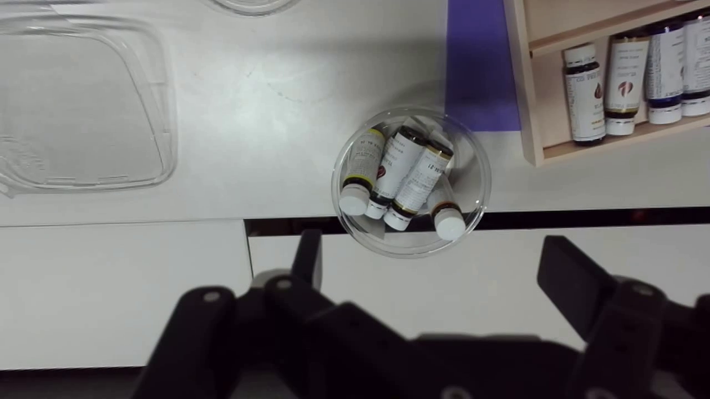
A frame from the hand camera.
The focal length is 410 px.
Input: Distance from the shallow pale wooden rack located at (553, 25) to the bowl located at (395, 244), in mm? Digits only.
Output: 219
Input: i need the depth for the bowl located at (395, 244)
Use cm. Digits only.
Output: 36.0
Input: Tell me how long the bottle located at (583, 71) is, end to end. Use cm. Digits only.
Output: 8.0
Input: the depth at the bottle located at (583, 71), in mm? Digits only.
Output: 317
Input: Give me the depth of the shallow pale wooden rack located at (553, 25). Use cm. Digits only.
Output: 32.3
